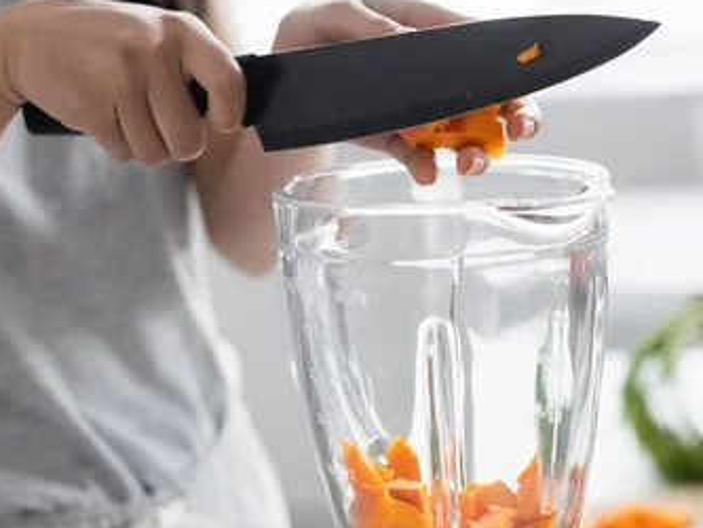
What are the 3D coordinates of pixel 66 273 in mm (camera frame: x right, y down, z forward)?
(-160, 6, 933)

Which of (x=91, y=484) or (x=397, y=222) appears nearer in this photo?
(x=397, y=222)

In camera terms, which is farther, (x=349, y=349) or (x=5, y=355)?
(x=5, y=355)

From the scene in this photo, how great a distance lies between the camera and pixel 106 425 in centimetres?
93

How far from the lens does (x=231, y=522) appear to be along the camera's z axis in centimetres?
98

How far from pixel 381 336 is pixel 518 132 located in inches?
3.9

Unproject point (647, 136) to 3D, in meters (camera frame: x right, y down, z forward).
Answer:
(0.43, -0.19, 2.38)

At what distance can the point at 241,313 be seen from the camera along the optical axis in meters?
2.26

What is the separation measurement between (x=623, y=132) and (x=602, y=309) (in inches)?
67.8

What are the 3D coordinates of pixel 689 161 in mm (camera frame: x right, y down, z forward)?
(496, -151, 2384)

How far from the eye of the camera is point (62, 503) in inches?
35.8

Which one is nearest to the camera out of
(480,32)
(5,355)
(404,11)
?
(480,32)

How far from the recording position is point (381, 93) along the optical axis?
1.95 feet

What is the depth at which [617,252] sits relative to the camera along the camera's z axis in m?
2.00

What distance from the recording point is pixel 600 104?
92.8 inches

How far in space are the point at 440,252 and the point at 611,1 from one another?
1891 millimetres

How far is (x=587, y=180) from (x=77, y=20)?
0.21 m

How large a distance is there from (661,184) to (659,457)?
126cm

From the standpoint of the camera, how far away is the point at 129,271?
953 millimetres

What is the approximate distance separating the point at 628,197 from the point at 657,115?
0.51 feet

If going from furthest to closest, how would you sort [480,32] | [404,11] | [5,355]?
1. [5,355]
2. [404,11]
3. [480,32]

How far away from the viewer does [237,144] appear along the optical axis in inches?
38.2

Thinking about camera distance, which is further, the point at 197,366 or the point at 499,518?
the point at 197,366
